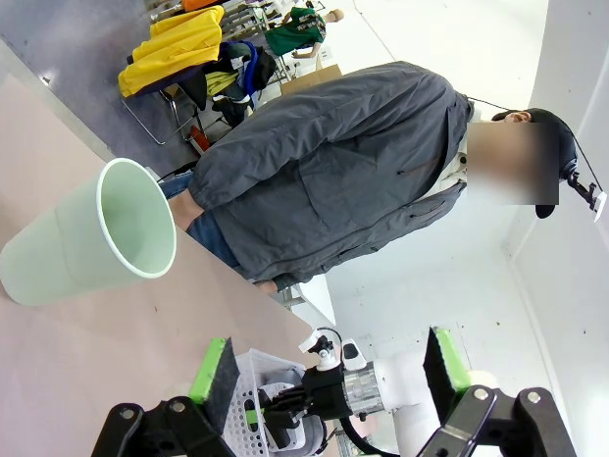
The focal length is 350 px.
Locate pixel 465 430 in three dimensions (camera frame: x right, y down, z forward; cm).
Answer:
(4.0, 5.0, 7.2)

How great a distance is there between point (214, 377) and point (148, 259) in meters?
0.176

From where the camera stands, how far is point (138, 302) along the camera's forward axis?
1.376ft

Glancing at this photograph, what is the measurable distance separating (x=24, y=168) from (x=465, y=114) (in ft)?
2.627

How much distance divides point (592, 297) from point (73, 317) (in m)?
2.764

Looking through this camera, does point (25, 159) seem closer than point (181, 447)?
No

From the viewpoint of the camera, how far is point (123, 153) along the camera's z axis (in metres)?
1.755

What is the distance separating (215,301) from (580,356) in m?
2.893

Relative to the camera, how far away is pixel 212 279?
65.2 cm

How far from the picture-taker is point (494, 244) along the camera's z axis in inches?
133.55

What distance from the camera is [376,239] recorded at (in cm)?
85.0

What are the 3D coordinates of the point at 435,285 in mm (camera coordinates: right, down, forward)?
(1361, 587, 3459)

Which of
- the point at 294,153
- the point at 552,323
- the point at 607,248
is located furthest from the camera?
the point at 552,323

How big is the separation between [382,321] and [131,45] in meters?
3.322

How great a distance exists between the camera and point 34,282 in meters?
0.218

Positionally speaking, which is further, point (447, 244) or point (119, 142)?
point (447, 244)

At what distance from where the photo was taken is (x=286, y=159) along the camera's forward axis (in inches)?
26.08

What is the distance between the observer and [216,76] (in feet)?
7.541

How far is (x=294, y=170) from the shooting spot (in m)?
0.717

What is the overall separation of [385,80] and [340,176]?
211 millimetres

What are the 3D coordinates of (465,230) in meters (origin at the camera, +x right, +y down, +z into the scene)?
(1.594, 0.013, 3.267)

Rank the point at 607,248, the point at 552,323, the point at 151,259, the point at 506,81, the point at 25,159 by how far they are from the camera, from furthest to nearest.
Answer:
1. the point at 506,81
2. the point at 552,323
3. the point at 607,248
4. the point at 25,159
5. the point at 151,259

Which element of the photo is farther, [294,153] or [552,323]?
[552,323]
